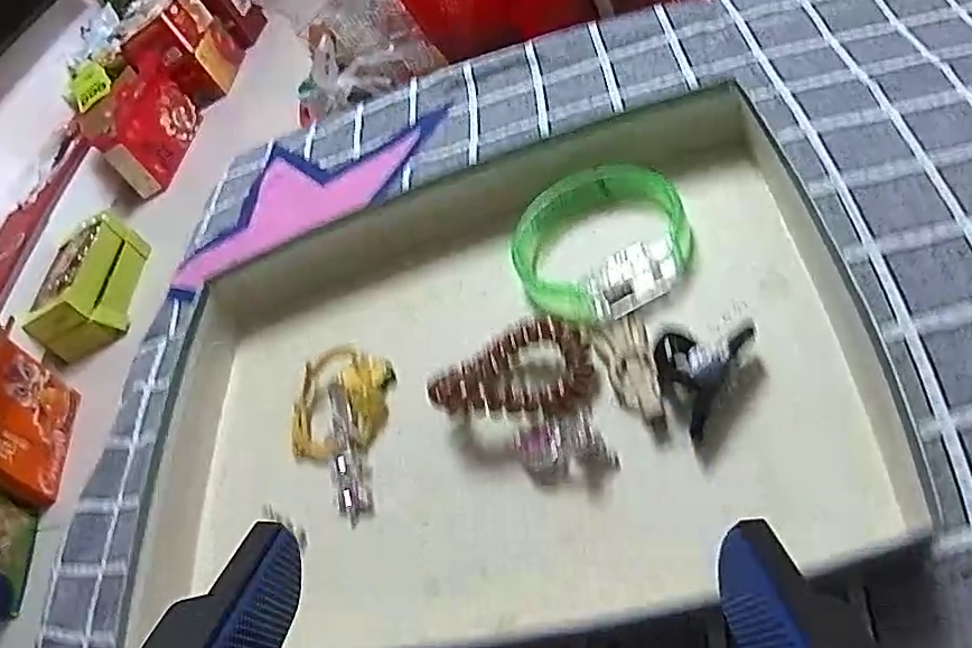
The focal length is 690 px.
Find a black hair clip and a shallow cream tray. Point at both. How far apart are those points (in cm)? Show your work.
Black hair clip: pixel (695, 372), depth ≈ 21.4 cm
Shallow cream tray: pixel (472, 553), depth ≈ 22.9 cm
Difference in the image plane ≈ 9.5 cm
Depth difference = 22.9 − 21.4 = 1.5 cm
Distance = √(difference in the image plane² + depth difference²) = √(9.5² + 1.5²) = 9.6 cm
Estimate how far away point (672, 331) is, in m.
0.22
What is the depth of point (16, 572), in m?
1.17
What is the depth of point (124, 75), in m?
2.03
